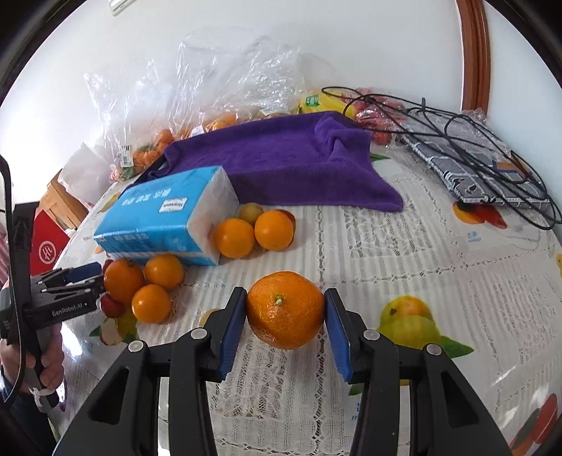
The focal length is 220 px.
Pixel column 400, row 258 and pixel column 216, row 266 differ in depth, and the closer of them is pixel column 400, row 258.
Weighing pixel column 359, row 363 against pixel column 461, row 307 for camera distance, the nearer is pixel column 359, row 363.
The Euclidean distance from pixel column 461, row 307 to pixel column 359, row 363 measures 11cm.
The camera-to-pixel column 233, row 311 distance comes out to 9cm.
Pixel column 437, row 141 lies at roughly 23cm from the camera.
